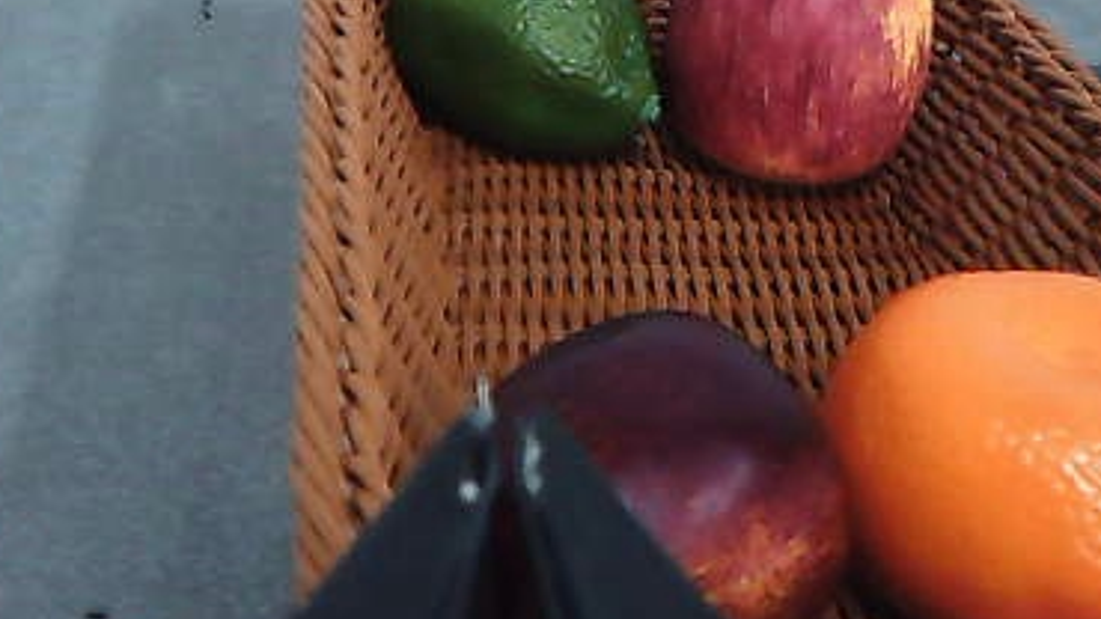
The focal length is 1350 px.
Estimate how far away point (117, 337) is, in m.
0.314
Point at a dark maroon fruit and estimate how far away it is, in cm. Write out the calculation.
Position in the image: (700, 453)
Opposite edges: (581, 334), (840, 575)
Apparent span = √((840 − 581)² + (575 − 334)²) = 354 px
Physical span ≈ 5.5 cm
Depth = focal length × physical span / apparent span = 1350 × 5.5 / 354 = 21.0 cm
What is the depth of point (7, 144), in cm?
37.8
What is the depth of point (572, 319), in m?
0.319
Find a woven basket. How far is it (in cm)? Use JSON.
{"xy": [424, 281], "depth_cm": 29.8}
